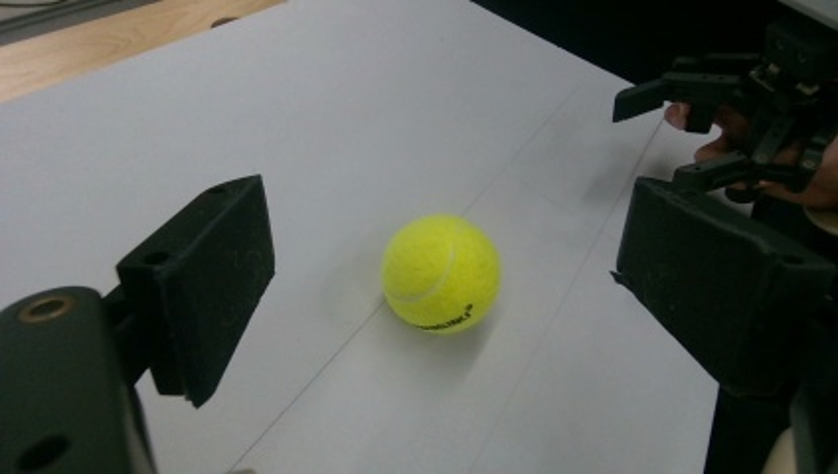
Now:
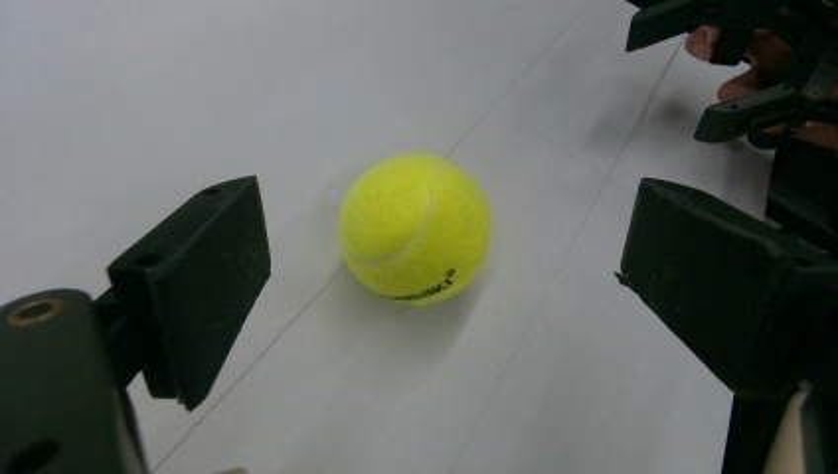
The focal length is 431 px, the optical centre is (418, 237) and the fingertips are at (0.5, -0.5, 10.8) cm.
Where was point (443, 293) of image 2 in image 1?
[463, 324]
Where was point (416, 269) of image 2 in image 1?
[442, 304]
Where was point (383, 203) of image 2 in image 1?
[417, 253]
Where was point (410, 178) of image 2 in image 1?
[437, 234]
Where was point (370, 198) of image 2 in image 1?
[407, 250]
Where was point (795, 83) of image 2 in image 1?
[747, 150]
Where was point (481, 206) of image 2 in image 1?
[493, 255]
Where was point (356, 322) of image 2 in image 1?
[392, 350]
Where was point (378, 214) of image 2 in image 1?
[413, 261]
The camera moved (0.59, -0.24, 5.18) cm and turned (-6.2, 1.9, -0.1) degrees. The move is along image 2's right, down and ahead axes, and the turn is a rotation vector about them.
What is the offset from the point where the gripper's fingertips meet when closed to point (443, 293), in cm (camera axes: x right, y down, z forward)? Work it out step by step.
Match in image 1: (463, 324)
Lens distortion: small
Corrected for the turn = (463, 324) rotated by (6.2, -1.9, 0.1) degrees = (448, 276)
Disparity in y = 276 - 293 = -17 px
Pixels from centre = 276 - 237 = 39 px
Depth = (focal length · move down - pixels from centre · move ahead) / disparity = (431 · (-0.24) - 39 · 5.18) / (-17) = (-103.44 - 202.02) / (-17) = -305.46 / (-17) = 18.0 cm
Right of the camera = (x - centre x) · depth / focal length = (443 - 418) · 18.0 / 431 = 1.0 cm
Down from the camera = (y - centre y) · depth / focal length = (293 - 237) · 18.0 / 431 = 2.3 cm
From the fingertips = (right, down, depth) - fingertips = (1.0, 2.3, 18.0) - (0.5, -0.5, 10.8) = (0.5, 2.8, 7.2) cm
Between the fingers? no
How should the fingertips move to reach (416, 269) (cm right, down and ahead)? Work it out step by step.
Match in image 1: (442, 304)
Lens distortion: small
Corrected for the turn = (442, 304) rotated by (6.2, -1.9, 0.1) degrees = (427, 257)
Disparity in y = 257 - 269 = -12 px
Pixels from centre = 257 - 237 = 20 px
Depth = (focal length · move down - pixels from centre · move ahead) / disparity = (431 · (-0.24) - 20 · 5.18) / (-12) = (-103.44 - 103.6) / (-12) = -207.04 / (-12) = 17.3 cm
Right of the camera = (x - centre x) · depth / focal length = (416 - 418) · 17.3 / 431 = -0.1 cm
Down from the camera = (y - centre y) · depth / focal length = (269 - 237) · 17.3 / 431 = 1.3 cm
From the fingertips = (right, down, depth) - fingertips = (-0.1, 1.3, 17.3) - (0.5, -0.5, 10.8) = (-0.6, 1.8, 6.5) cm
Between the fingers? no
